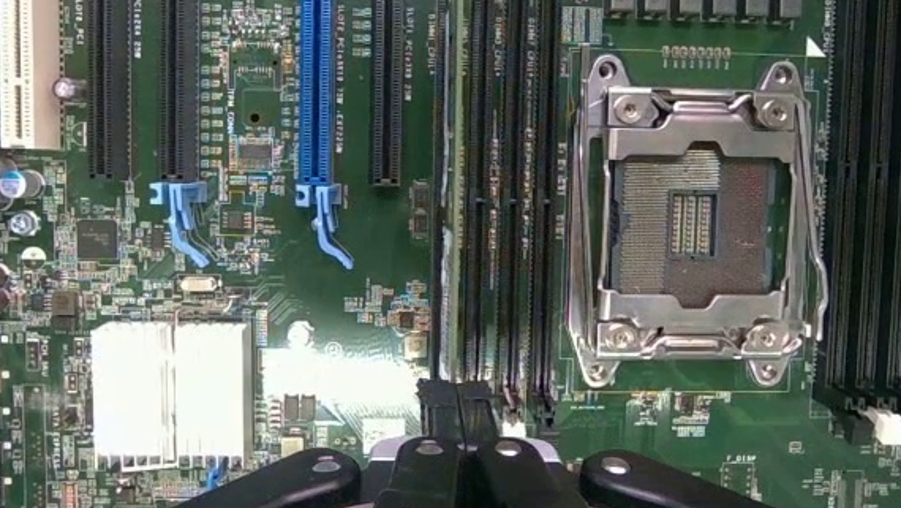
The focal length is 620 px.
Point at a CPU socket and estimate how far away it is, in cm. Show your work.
Pixel: (696, 260)
Opposite edges: (697, 90), (697, 358)
Span in the image = 358 - 90 = 268 px
Real span ≈ 8.3 cm
Depth = focal length · real span / span in the image = 620 · 8.3 / 268 = 19.2 cm
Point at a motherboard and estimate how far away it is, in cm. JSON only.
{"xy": [542, 111], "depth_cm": 19.1}
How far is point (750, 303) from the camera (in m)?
0.194
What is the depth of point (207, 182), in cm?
18.9
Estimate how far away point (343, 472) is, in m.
0.099
